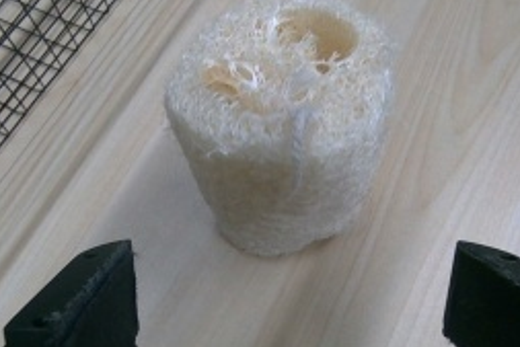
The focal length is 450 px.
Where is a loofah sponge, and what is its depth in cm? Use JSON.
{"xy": [278, 91], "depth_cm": 11.1}
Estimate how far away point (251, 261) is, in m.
0.181
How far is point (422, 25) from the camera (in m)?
0.217
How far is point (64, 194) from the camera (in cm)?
19.2
